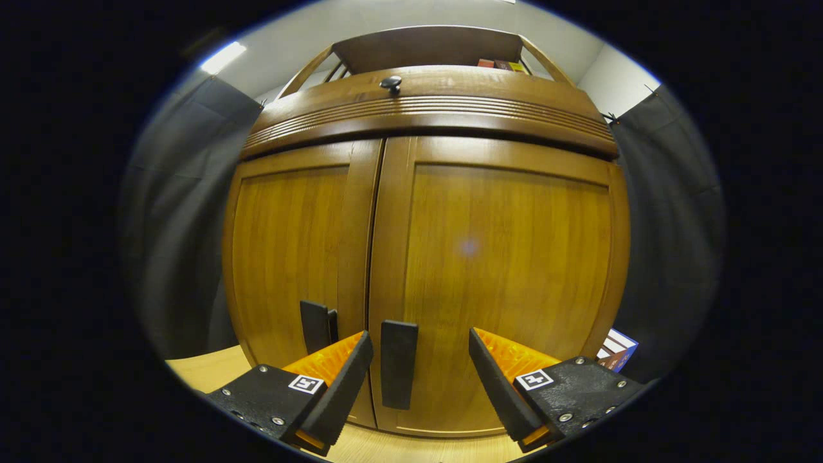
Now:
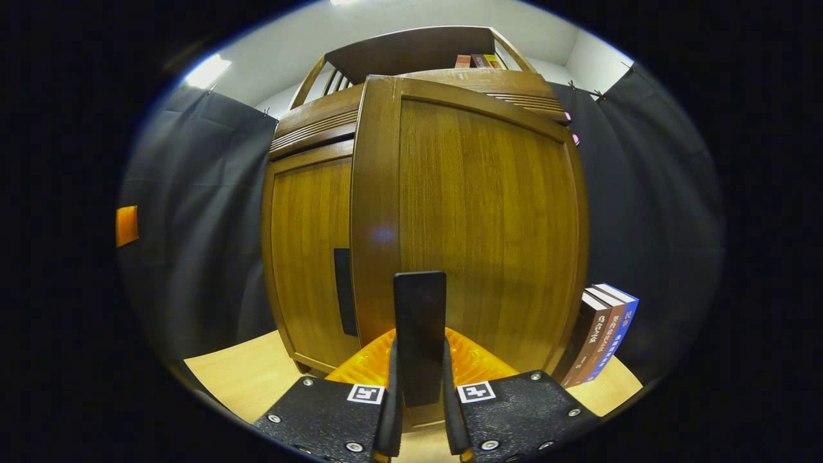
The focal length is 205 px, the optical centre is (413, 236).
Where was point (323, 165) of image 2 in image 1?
[300, 175]
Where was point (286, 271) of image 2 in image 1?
[249, 301]
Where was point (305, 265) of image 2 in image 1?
[269, 301]
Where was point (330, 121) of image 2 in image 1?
[317, 115]
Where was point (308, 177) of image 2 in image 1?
[278, 188]
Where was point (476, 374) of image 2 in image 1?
on the gripper
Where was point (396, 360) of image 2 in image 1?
on the gripper
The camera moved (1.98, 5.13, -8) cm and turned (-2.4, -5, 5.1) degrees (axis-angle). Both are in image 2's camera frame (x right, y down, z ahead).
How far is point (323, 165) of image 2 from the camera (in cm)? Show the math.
Match in image 1: (300, 175)
Lens distortion: too large to triangulate
Estimated depth ≈ 30.9 cm
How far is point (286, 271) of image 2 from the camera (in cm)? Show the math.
Match in image 1: (249, 301)
Lens distortion: too large to triangulate
Estimated depth ≈ 33.7 cm
